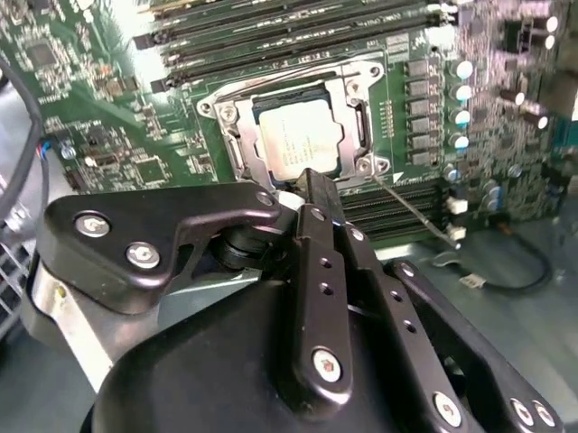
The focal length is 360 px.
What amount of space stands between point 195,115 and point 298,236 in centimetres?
12.9

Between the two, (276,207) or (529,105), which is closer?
(276,207)

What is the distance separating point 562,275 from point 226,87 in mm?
212

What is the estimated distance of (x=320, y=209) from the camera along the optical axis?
12.5 centimetres

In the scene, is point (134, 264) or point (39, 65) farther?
point (39, 65)

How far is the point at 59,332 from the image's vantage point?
77 millimetres

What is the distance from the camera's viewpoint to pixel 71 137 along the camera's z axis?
0.207 meters

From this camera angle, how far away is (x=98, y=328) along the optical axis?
66 mm

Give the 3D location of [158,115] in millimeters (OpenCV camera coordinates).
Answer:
(-72, -56, 201)

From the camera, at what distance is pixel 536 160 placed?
0.719 ft

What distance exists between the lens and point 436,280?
0.730 ft

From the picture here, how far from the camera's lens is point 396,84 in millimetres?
194

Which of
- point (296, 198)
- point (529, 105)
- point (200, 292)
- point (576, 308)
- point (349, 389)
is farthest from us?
point (200, 292)

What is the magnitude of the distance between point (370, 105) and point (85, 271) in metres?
0.173

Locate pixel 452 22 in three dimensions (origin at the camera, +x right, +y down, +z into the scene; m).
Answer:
(0.077, -0.091, 0.167)

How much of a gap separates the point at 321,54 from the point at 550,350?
0.599 ft

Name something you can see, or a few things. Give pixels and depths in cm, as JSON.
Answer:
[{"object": "small flat square silver-topped cpu", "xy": [298, 136], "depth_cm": 20.0}, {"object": "green motherboard", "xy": [108, 153], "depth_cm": 20.0}, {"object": "metal-framed socket", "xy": [237, 136], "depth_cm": 20.3}]

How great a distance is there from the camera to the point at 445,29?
0.593ft
